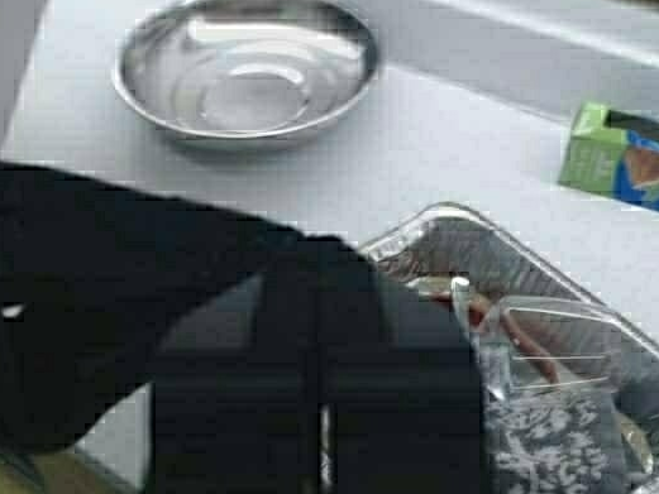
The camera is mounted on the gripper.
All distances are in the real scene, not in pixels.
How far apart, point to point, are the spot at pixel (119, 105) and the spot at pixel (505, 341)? roughly 18.7 in
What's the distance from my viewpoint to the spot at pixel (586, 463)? roughly 21.0 in
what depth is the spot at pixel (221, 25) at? roughly 34.5 in
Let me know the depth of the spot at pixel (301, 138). roughly 29.4 in
